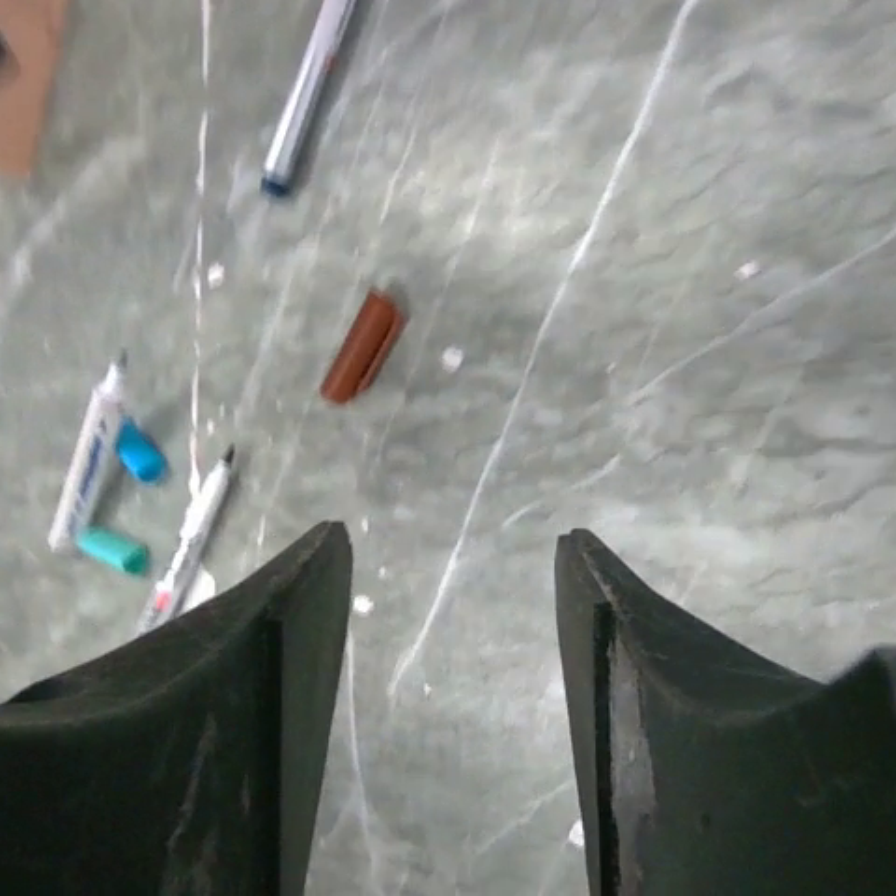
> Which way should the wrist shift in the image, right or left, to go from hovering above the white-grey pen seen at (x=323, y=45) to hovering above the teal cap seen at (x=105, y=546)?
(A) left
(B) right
(A)
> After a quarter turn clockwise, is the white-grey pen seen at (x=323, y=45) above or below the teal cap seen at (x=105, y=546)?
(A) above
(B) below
(B)
